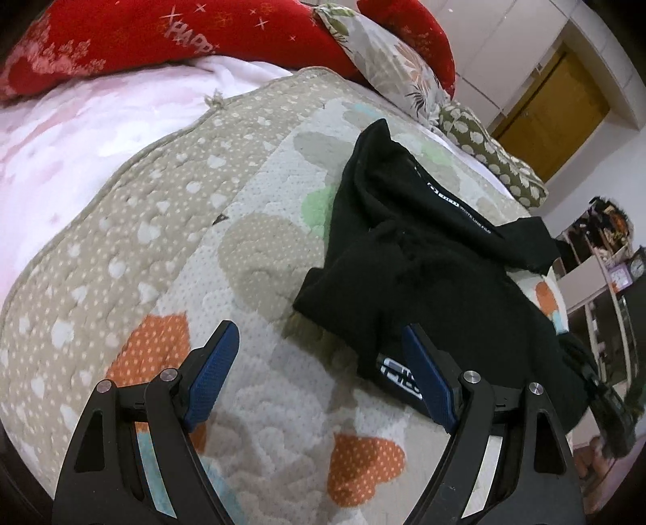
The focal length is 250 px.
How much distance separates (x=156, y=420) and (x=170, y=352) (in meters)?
0.075

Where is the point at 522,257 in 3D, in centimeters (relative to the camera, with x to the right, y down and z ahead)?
(29.3, -1.0, 27.1)

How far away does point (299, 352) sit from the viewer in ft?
0.486

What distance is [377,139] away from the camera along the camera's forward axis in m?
0.239

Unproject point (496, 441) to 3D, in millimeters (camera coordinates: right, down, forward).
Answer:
(170, 171, 148)

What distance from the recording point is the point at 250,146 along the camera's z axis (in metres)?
0.228

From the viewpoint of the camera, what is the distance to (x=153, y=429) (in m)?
0.045

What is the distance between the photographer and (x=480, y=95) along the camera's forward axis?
52.02 inches

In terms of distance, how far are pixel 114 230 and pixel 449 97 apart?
1.031m

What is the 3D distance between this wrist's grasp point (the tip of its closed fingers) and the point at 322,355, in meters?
0.032

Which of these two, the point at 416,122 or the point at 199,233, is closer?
the point at 199,233

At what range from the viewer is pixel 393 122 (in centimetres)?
41.1

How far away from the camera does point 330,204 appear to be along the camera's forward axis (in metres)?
0.229

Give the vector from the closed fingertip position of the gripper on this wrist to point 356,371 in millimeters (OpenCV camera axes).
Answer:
(25, 36, 23)

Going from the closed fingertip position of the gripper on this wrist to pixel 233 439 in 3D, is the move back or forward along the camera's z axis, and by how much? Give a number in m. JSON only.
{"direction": "back", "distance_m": 0.026}

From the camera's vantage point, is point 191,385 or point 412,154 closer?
point 191,385

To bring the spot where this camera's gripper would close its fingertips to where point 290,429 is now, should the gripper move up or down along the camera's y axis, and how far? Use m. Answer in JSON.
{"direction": "down", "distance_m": 0.060}

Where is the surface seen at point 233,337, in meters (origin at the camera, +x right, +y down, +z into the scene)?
(-0.040, 0.034, 0.108)

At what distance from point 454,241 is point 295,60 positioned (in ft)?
1.587

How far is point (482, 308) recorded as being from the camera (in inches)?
8.82

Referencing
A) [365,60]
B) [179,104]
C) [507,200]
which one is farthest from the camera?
[507,200]

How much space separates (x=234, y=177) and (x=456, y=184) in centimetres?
36.0

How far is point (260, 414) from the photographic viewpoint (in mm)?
118

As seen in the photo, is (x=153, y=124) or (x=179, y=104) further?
(x=179, y=104)

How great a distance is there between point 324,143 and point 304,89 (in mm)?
162

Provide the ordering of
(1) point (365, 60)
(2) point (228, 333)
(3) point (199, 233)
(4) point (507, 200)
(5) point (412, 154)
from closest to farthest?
(2) point (228, 333), (3) point (199, 233), (5) point (412, 154), (1) point (365, 60), (4) point (507, 200)

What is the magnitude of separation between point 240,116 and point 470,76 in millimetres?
2060
